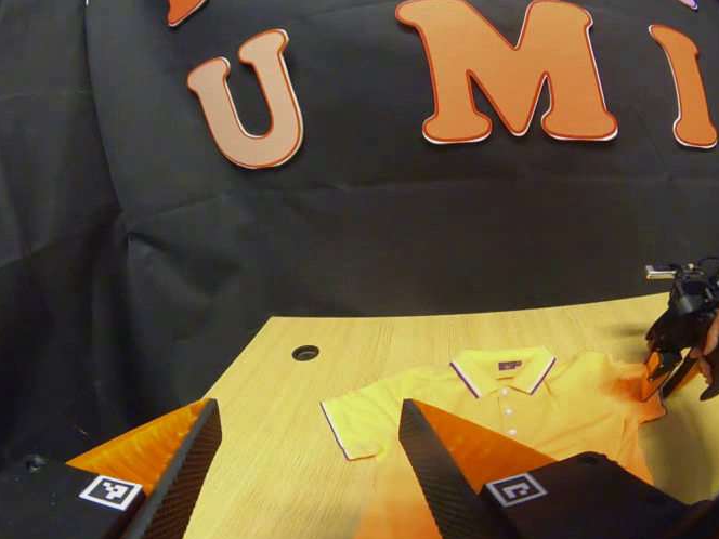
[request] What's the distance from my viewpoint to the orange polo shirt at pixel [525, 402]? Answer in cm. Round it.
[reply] 47 cm.
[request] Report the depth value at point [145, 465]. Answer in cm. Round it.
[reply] 8 cm.
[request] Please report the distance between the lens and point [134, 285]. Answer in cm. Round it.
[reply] 75 cm.
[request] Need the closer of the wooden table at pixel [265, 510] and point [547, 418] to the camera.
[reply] The wooden table at pixel [265, 510].
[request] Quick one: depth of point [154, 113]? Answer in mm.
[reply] 618 mm.
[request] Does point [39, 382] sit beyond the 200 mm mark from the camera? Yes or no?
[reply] Yes.
